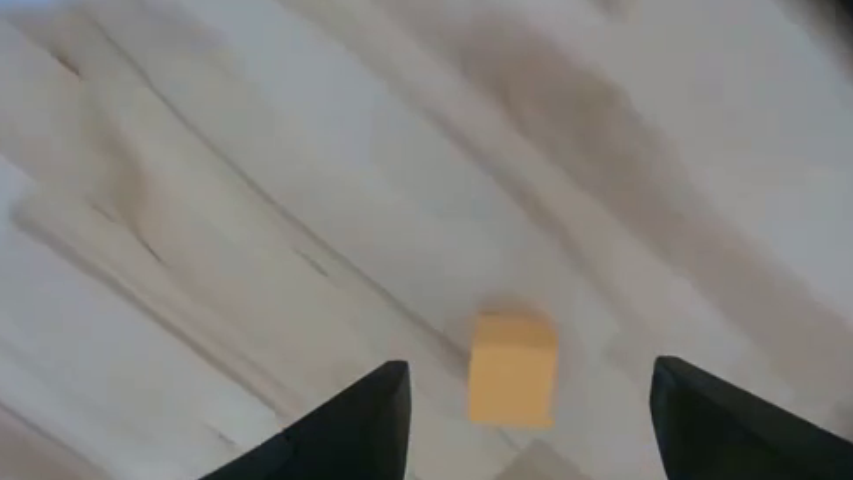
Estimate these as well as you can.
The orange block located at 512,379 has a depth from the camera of 0.20 m.
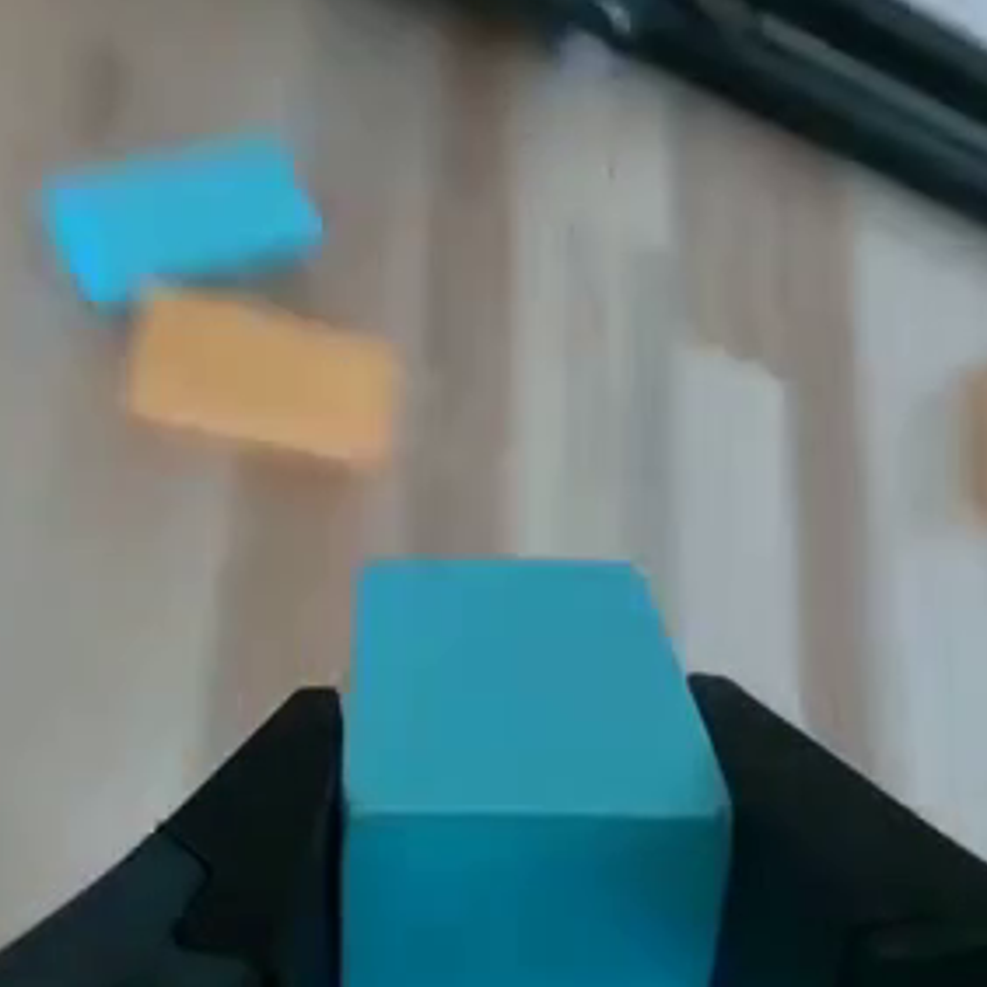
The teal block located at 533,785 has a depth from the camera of 0.08 m.
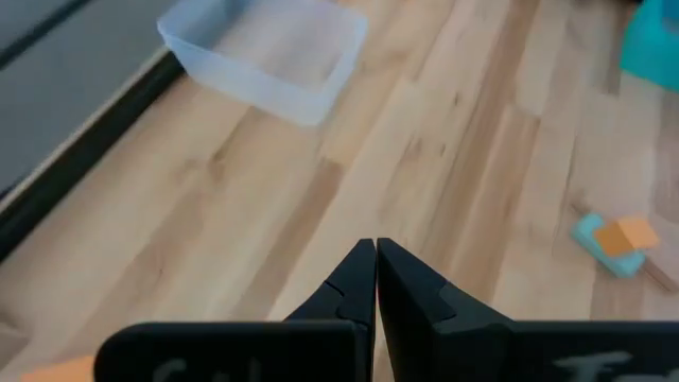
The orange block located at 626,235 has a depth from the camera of 0.30 m.
